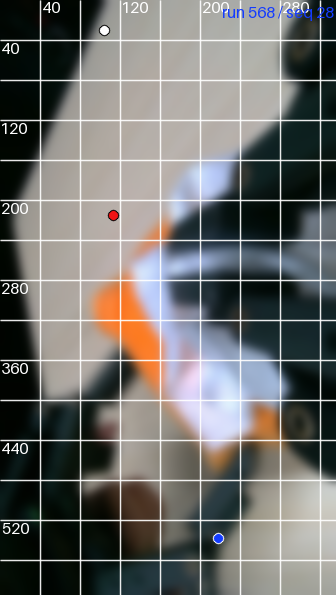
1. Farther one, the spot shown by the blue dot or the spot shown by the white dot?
The spot shown by the white dot
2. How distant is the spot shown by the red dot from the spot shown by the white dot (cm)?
About 24.1 cm
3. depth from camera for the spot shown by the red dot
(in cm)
About 34.9 cm
